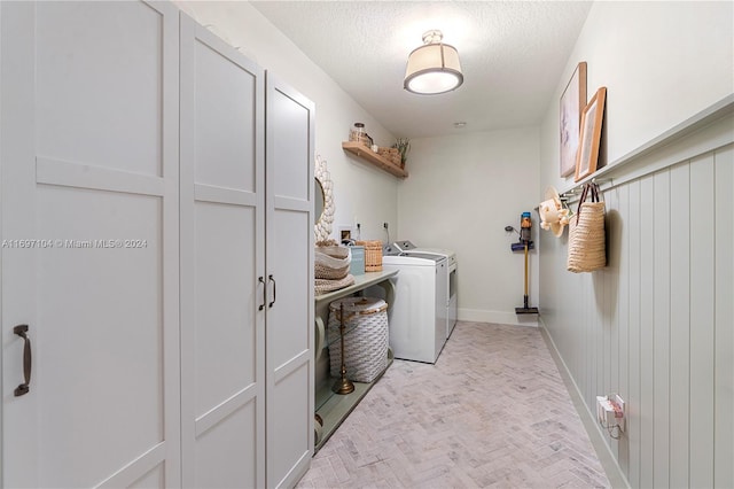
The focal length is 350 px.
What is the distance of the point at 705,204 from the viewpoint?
0.88m

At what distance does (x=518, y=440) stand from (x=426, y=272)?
57.2 inches

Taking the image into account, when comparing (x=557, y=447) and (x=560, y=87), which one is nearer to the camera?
(x=557, y=447)

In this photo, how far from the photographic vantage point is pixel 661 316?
3.62 feet

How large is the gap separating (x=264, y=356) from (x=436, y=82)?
1.99 meters

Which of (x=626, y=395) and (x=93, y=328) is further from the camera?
(x=626, y=395)

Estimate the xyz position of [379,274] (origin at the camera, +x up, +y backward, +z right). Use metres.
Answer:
(-0.25, -2.81, 0.10)

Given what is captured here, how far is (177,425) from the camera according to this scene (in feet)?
3.36

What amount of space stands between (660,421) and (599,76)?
1.63 meters

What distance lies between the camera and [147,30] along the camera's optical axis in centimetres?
92

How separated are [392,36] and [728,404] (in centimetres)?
229

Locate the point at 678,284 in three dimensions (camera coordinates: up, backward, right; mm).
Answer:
(-115, -1009, 901)

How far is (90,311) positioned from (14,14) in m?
0.61

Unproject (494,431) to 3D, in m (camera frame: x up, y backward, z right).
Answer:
(-1.07, -2.00, 0.73)

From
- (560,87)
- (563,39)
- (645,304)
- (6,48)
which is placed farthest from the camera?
(560,87)

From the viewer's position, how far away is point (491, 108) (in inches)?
138

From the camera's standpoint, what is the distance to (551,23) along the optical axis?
82.2 inches

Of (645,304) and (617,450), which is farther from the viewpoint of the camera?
(617,450)

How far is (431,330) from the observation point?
3039 millimetres

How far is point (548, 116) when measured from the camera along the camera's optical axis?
349 cm

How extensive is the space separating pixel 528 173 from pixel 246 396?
401 cm

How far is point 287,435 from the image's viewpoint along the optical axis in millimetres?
1524

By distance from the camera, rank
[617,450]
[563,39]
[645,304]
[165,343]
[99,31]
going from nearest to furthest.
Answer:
[99,31]
[165,343]
[645,304]
[617,450]
[563,39]
